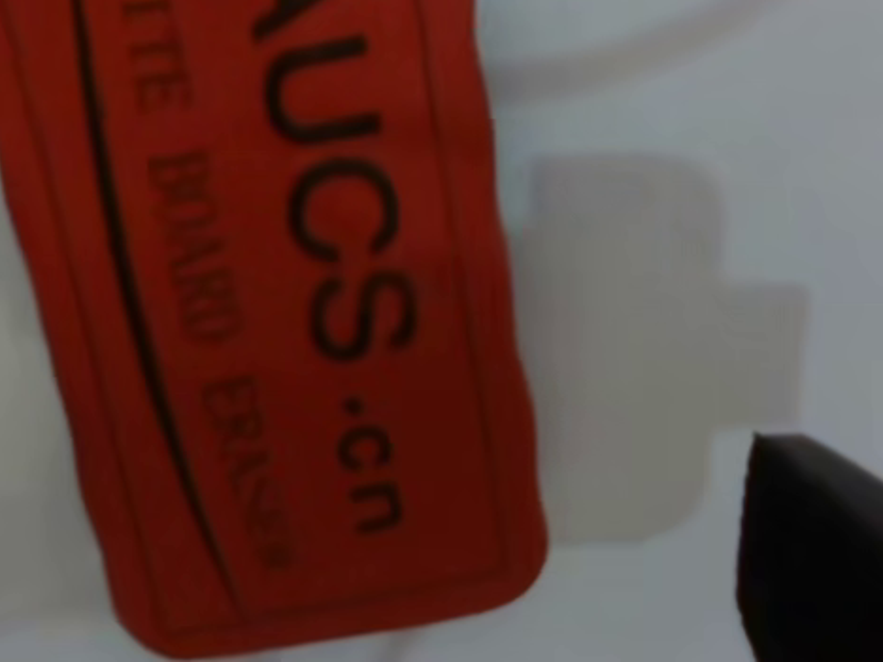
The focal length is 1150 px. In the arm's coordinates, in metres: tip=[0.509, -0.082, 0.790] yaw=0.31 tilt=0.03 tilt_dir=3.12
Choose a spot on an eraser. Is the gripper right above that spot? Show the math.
Eraser: at (242, 191)
Spot straight below the gripper: (306, 415)
Error right in the picture ≈ -0.008 m
Error up in the picture ≈ 0.028 m
Picture right, in the arm's axes = (cos(yaw), sin(yaw)) = (cos(0.31), sin(0.31)) = (0.952, 0.305)
Picture up, in the arm's axes = (-sin(yaw), cos(yaw)) = (-0.305, 0.952)
Move = error right * picture right + error up * picture up = -0.008 * (0.952, 0.305) + 0.028 * (-0.305, 0.952) = (-0.016, 0.024) m
Target = tip + move = (0.509, -0.082) + (-0.016, 0.024) = (0.493, -0.058) m
Distance to move = sqrt((-0.016)^2 + 0.024^2) = 0.029 m
Lined up (within 0.02 m)? 0.029 >= 0.02, so no
